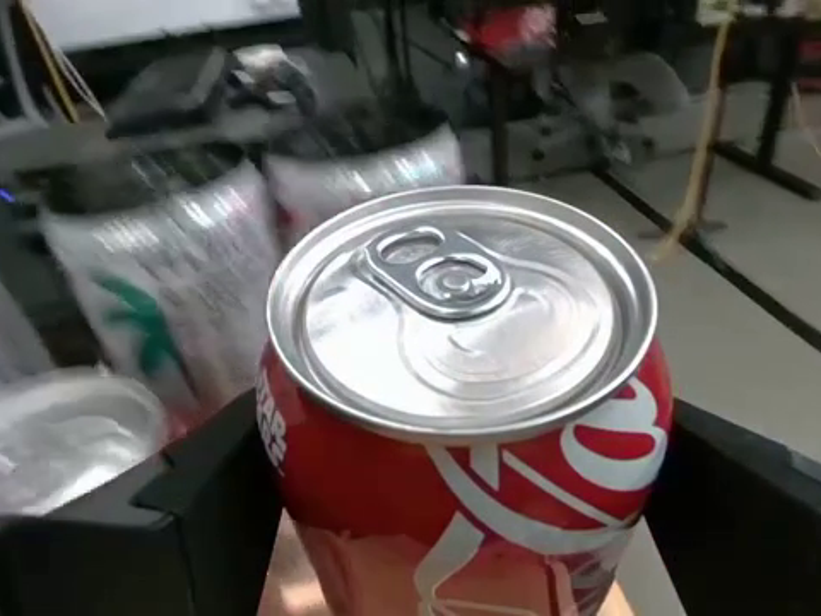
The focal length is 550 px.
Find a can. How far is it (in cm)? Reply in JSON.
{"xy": [464, 390], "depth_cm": 7.4}
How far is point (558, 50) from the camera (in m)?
1.949
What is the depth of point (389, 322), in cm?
8.2
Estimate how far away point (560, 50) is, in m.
1.941
